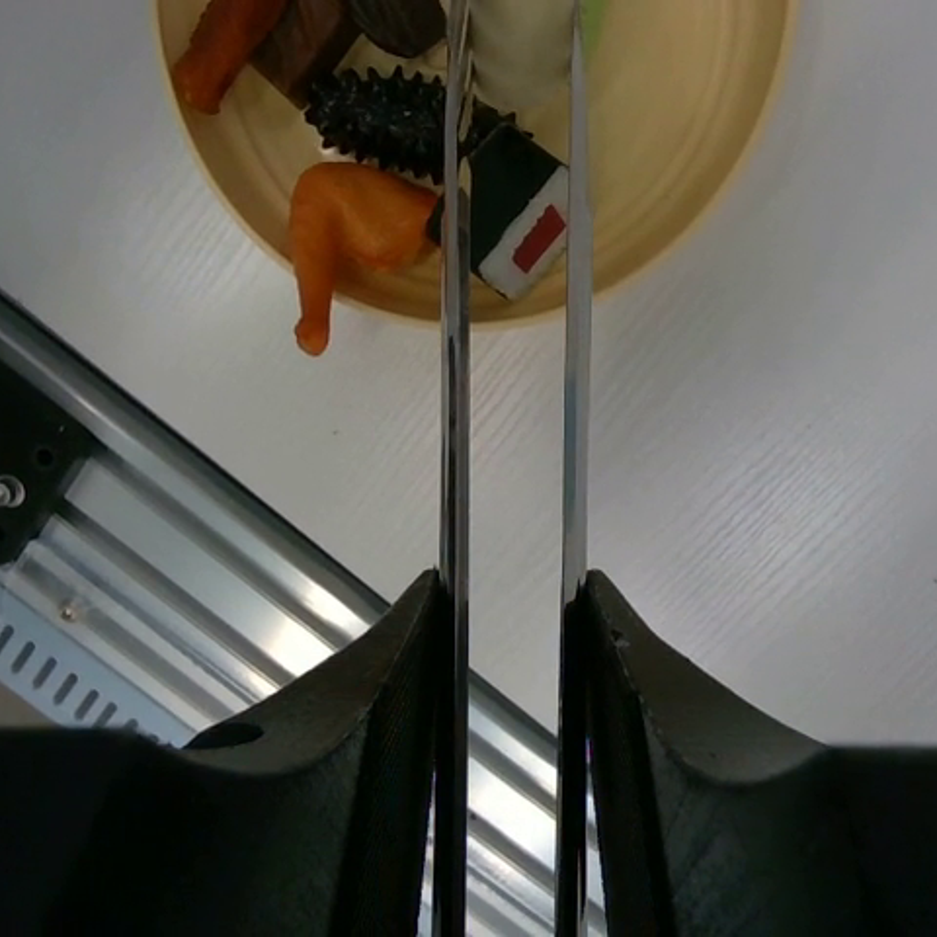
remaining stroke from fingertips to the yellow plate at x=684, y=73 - 7.0 inches
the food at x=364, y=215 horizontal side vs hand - Left
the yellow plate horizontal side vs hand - Right
